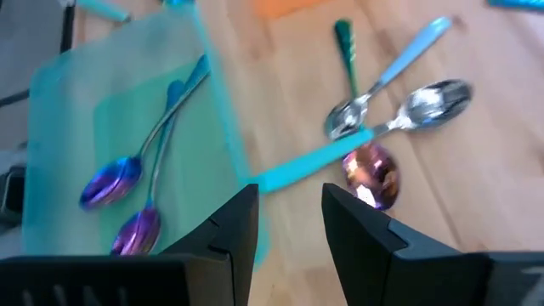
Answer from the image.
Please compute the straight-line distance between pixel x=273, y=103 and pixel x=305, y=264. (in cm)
15.2 cm
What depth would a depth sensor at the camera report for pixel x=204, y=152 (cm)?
27.8 cm
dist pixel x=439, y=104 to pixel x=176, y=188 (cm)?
24.5 cm
